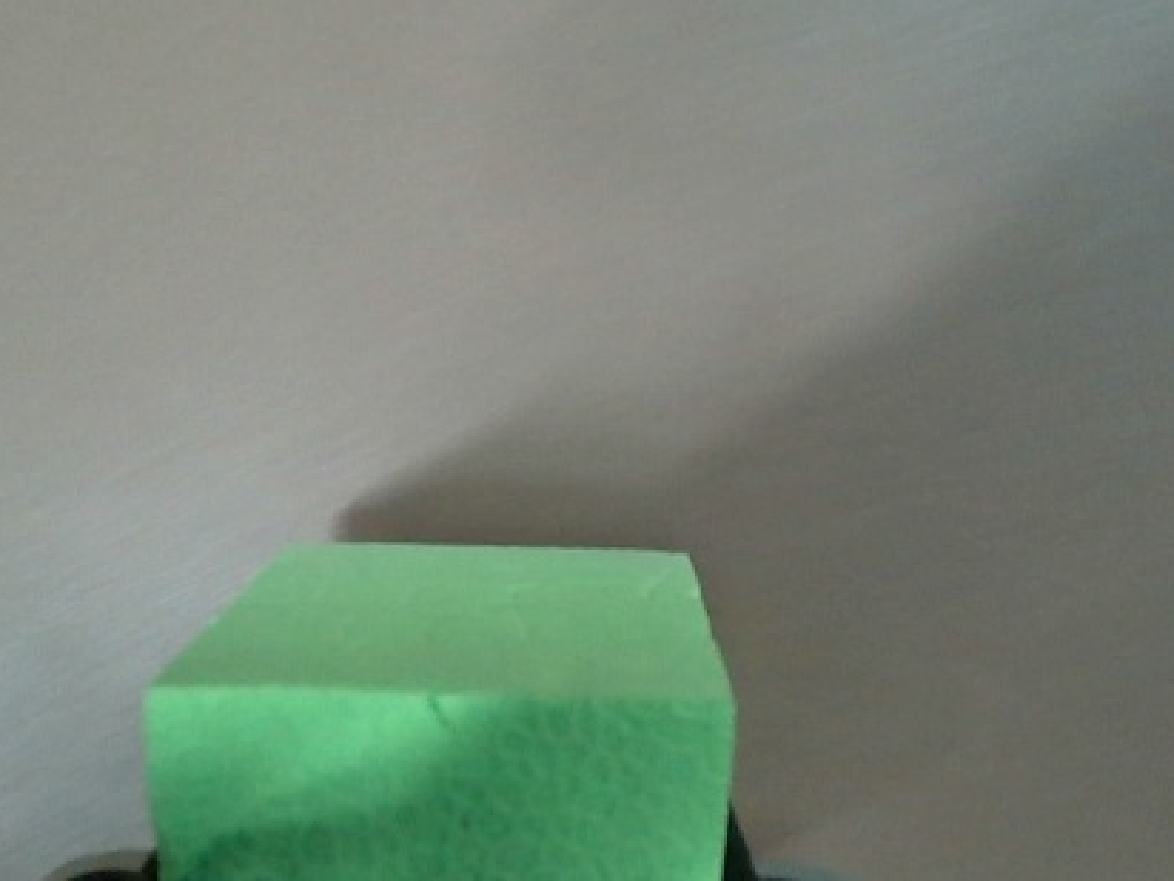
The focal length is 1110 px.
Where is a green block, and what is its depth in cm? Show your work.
Pixel: (445, 762)
Edge pixels: (155, 816), (725, 816)
Apparent size = 725 − 155 = 570 px
True size ≈ 5.7 cm
Distance = focal length × true size ÷ apparent size = 1110 × 5.7 ÷ 570 = 11.1 cm
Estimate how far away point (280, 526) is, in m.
0.179
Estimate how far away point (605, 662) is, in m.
0.116
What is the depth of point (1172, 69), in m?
0.161
